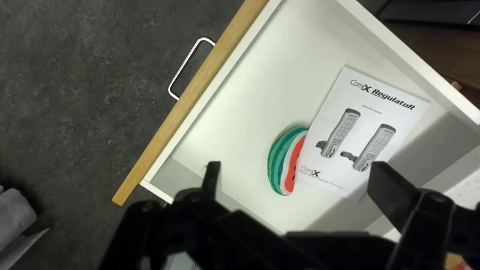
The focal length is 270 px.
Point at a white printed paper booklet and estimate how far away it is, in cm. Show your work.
Position in the image: (358, 135)
Opposite edges: (329, 190), (387, 84)
Size in the image = sqrt((387 - 329)**2 + (190 - 84)**2) = 121 px
Actual size ~ 21.2 cm
Distance = focal length * actual size / size in the image = 270 * 21.2 / 121 = 47.3 cm
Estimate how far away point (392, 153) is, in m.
0.465
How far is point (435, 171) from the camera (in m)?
0.376
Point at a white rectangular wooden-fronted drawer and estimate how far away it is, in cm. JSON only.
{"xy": [243, 101], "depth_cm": 46.6}
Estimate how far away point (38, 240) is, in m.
1.859
